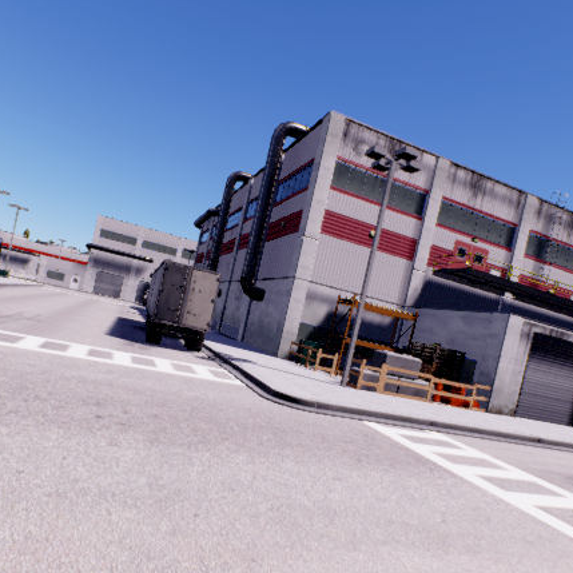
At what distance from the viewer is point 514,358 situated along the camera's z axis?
70.6 feet

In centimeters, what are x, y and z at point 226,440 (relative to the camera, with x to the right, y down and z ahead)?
(-111, 283, 752)

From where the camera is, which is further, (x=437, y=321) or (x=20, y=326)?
(x=437, y=321)

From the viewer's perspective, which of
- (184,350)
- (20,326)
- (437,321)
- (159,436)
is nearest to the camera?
(159,436)

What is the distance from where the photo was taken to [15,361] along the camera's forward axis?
9.89 meters

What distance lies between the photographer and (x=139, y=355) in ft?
50.3

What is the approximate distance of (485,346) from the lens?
857 inches

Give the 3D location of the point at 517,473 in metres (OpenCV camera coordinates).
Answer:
(5.58, 4.57, 10.30)

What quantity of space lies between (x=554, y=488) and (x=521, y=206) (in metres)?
27.0

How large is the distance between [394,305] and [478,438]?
14823 millimetres

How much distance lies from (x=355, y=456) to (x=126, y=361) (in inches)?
330

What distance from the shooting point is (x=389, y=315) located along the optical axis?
2807 cm

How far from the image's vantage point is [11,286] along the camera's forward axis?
4167 cm

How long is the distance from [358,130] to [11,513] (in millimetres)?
27323

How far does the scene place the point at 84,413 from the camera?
7.15 meters

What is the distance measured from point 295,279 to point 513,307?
17411 millimetres

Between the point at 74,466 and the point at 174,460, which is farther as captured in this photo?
the point at 174,460

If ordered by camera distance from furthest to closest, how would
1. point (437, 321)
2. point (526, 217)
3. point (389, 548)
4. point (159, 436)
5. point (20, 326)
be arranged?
1. point (526, 217)
2. point (437, 321)
3. point (20, 326)
4. point (159, 436)
5. point (389, 548)

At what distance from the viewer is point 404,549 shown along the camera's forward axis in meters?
4.86

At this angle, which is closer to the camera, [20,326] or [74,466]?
[74,466]

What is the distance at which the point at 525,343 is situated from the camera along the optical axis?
71.4 ft

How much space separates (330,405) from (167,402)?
530 centimetres

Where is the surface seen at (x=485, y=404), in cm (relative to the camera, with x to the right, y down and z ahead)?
(958, 578, 2081)
